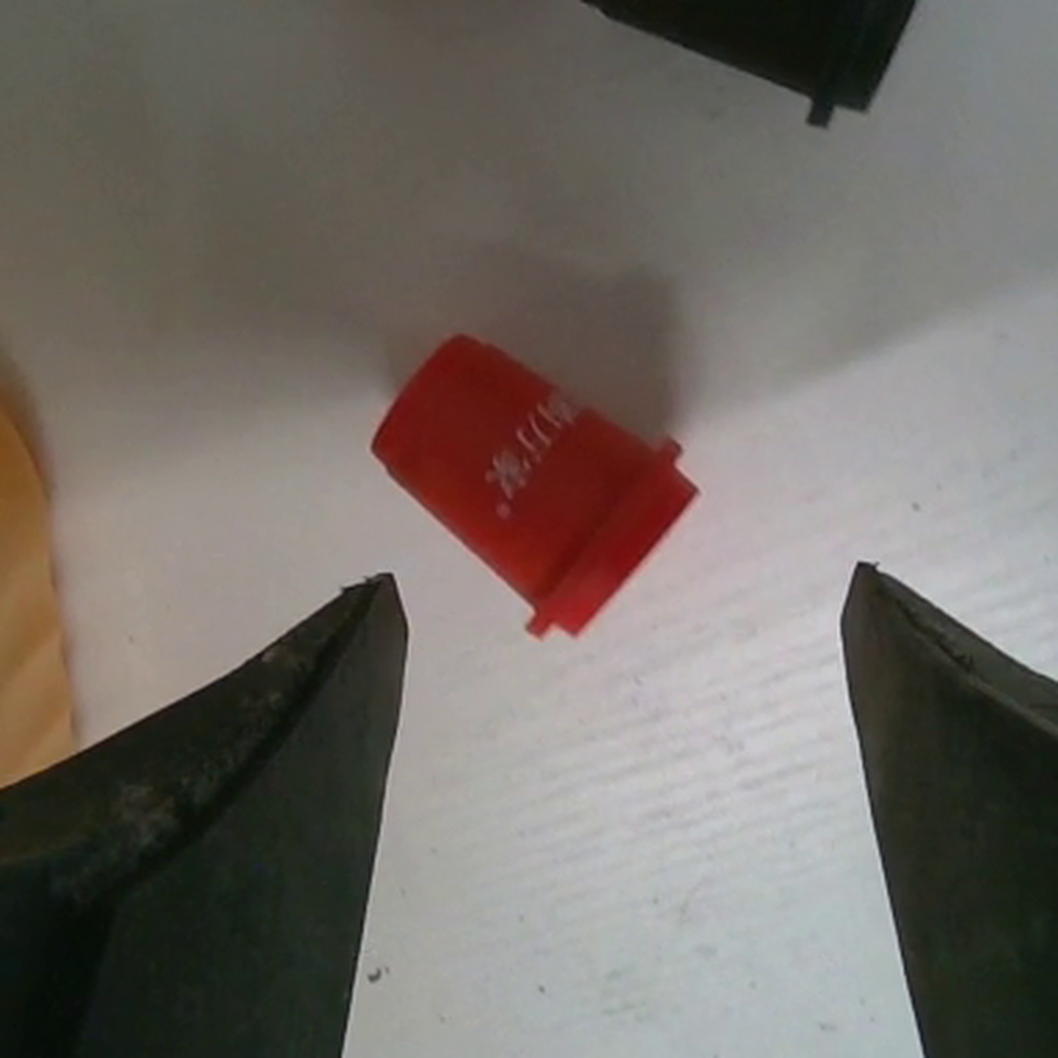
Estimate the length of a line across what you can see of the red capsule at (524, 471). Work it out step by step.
True size: about 4.1 cm
Opposite edges: (414, 379), (638, 566)
Size in the image = sqrt((638 - 414)^2 + (566 - 379)^2) = 292 px
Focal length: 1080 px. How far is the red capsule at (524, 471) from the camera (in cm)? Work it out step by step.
Depth = focal length * true size / size in the image = 1080 * 4.1 / 292 = 15.2 cm
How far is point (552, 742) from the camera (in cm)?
19.5
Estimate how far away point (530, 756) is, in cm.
19.7
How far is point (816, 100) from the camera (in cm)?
13.3
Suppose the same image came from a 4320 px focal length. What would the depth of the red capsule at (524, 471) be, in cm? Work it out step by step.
Depth = focal length * true size / size in the image = 4320 * 4.1 / 292 = 60.7 cm
